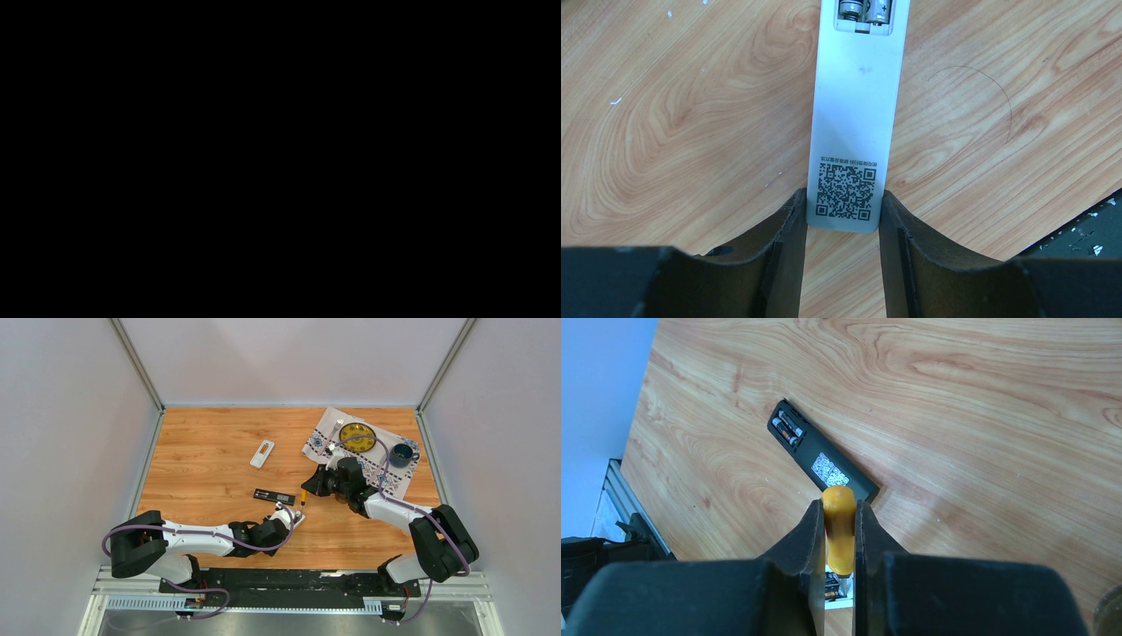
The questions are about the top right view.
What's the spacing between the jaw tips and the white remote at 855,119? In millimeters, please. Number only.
45
